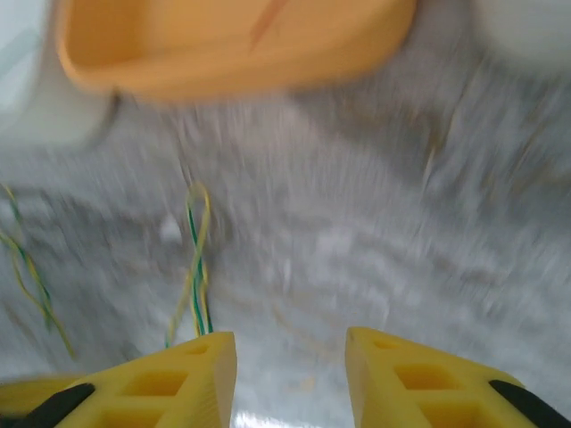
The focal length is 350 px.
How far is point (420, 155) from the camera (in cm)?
20.4
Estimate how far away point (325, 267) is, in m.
0.218
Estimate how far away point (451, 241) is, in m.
0.191
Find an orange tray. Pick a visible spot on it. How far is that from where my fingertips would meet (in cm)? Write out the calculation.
Where the fingertips would meet: at (290, 346), depth ≈ 9.3 cm
Orange tray: at (155, 49), depth ≈ 29.5 cm
Forward = object depth − fingertip depth = 29.5 − 9.3 = 20.2 cm
Right of the fingertips ≈ -11.3 cm
Down from the fingertips ≈ -17.6 cm
Straight-line distance = √(forward² + right² + down²) = √(20.2² + (-11.3)² + (-17.6)²) = 29.1 cm
